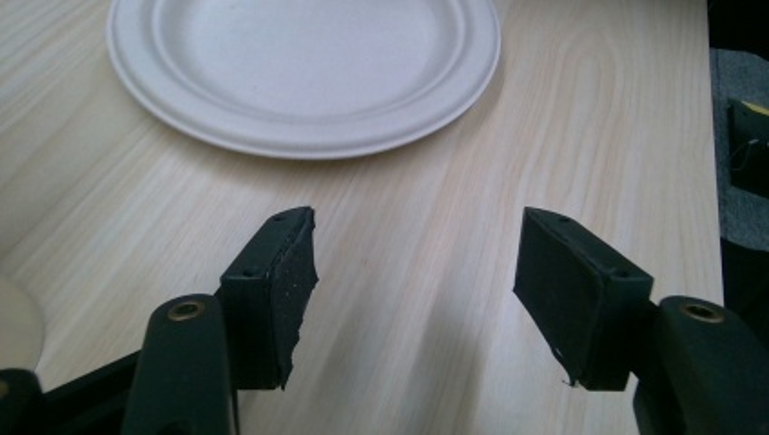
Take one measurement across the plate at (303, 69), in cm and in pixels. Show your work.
True size: about 14.9 cm
Edge pixels: (122, 79), (488, 79)
Size in pixels = 488 - 122 = 366 px
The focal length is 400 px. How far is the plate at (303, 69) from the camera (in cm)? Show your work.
Distance from the camera = focal length * true size / size in pixels = 400 * 14.9 / 366 = 16.3 cm
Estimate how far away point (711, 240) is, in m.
0.151
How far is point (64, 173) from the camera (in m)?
0.143
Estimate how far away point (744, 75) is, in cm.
110.8
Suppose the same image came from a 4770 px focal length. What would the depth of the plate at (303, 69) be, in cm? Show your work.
Distance from the camera = focal length * true size / size in pixels = 4770 * 14.9 / 366 = 194.2 cm
